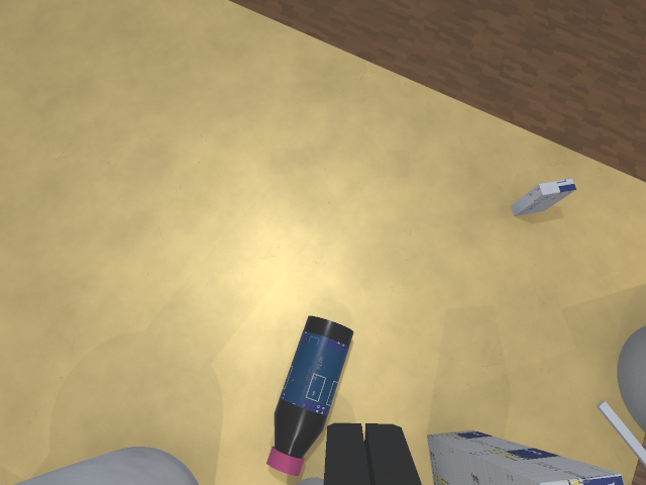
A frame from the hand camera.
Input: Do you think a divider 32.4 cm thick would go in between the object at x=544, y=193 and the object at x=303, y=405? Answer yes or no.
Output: No.
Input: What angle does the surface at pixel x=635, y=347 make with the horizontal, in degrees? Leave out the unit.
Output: 84
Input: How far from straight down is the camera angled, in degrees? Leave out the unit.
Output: 18
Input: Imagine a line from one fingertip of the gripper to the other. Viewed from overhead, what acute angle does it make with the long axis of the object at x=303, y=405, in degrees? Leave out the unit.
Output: 72
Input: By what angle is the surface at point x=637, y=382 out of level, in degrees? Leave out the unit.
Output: 86
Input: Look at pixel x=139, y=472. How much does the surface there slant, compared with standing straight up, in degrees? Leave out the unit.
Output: 1
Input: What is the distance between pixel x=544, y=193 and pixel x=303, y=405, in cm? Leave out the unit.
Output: 30.2
